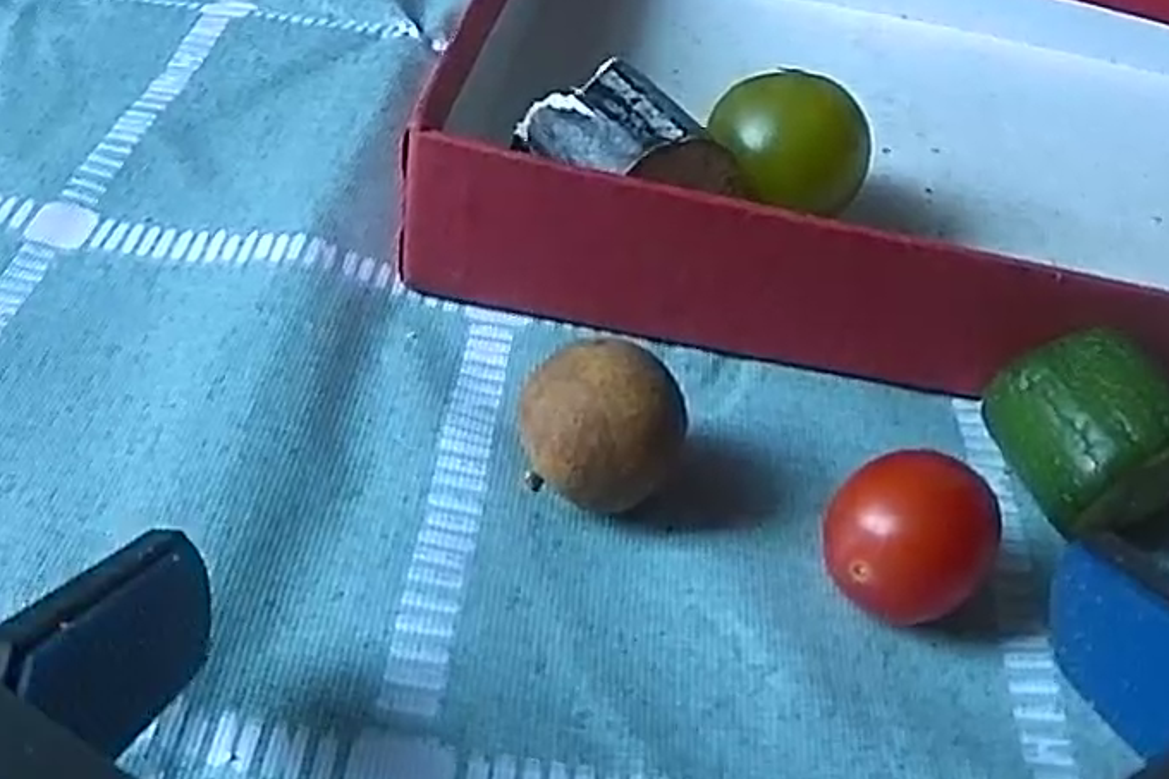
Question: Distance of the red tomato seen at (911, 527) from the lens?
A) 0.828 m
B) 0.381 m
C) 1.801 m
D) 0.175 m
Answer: D) 0.175 m

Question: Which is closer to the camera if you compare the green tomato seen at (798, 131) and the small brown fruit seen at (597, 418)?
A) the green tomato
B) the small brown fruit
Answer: B) the small brown fruit

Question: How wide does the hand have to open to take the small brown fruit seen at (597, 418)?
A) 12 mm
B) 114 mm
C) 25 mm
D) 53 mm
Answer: C) 25 mm

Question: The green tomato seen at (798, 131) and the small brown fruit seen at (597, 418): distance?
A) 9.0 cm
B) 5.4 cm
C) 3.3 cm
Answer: A) 9.0 cm

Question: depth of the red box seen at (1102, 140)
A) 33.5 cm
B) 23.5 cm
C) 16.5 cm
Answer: A) 33.5 cm

